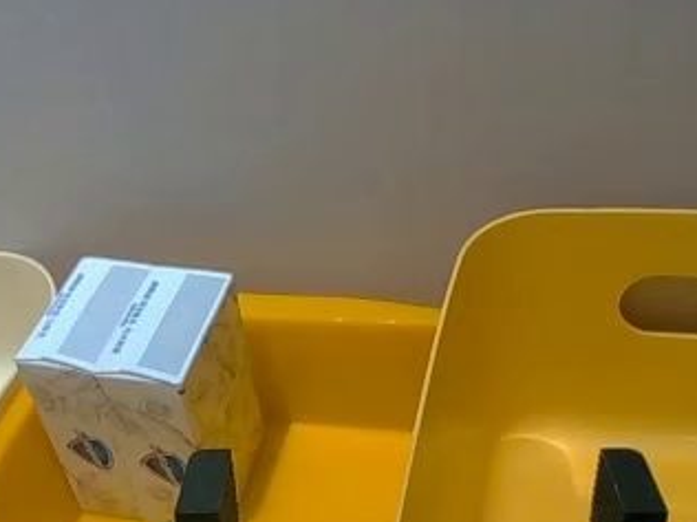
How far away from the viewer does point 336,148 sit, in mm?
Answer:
Maybe 340 millimetres.
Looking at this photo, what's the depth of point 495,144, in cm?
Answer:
Around 32.3 centimetres.
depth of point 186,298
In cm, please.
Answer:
The depth is 33.4 centimetres.
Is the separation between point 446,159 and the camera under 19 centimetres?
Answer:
No
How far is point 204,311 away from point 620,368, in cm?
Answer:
Straight line: 17.5 centimetres.
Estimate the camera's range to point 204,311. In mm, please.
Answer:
Looks like 327 millimetres.
